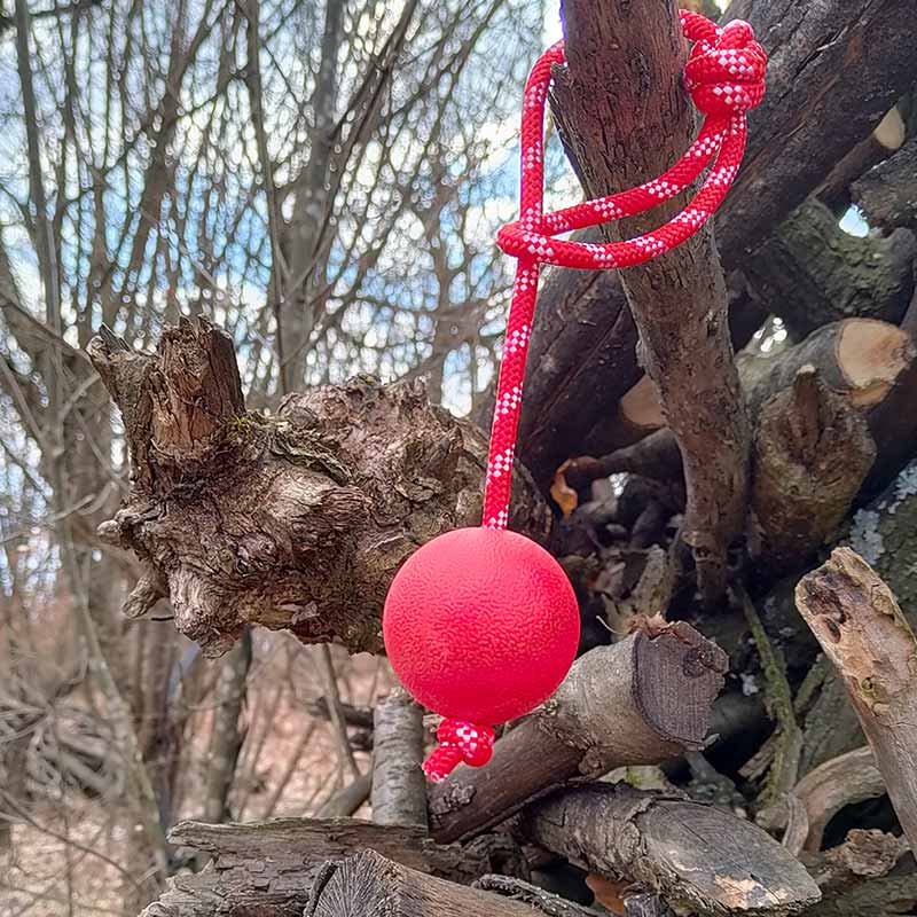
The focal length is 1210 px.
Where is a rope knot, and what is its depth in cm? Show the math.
Position in the image: (725, 68)
Endpoints: (702, 17), (736, 114)
Apparent size = √((736 − 702)² + (114 − 17)²) = 103 px
Physical size ≈ 3.4 cm
Distance = focal length × physical size ÷ apparent size = 1210 × 3.4 ÷ 103 = 39.9 cm
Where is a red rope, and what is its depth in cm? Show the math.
Position in the image: (539, 245)
Endpoints: (424, 767), (699, 16)
Apparent size = √((699 − 424)² + (767 − 16)²) = 800 px
Physical size ≈ 26.9 cm
Distance = focal length × physical size ÷ apparent size = 1210 × 26.9 ÷ 800 = 40.7 cm
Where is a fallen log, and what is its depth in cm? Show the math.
Position in the image: (590, 728)
Endpoints: (432, 822), (721, 650)
Apparent size = √((721 − 432)² + (822 − 650)²) = 336 px
Physical size ≈ 13.9 cm
Distance = focal length × physical size ÷ apparent size = 1210 × 13.9 ÷ 336 = 50.1 cm
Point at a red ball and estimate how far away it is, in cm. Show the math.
Position in the image: (480, 625)
Endpoints: (393, 581), (567, 668)
Apparent size = √((567 − 393)² + (668 − 581)²) = 195 px
Physical size ≈ 6.0 cm
Distance = focal length × physical size ÷ apparent size = 1210 × 6.0 ÷ 195 = 37.2 cm
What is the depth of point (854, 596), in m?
0.444
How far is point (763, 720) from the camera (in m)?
0.640
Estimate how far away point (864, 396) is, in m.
0.593
